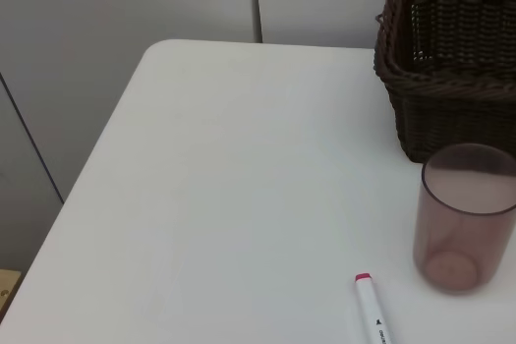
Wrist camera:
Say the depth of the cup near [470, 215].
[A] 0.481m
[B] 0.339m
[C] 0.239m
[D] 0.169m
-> B
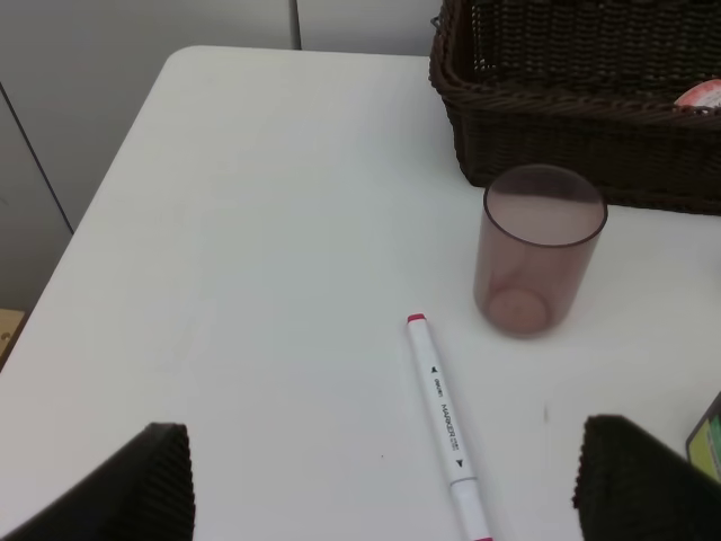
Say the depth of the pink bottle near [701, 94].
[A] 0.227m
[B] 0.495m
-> B
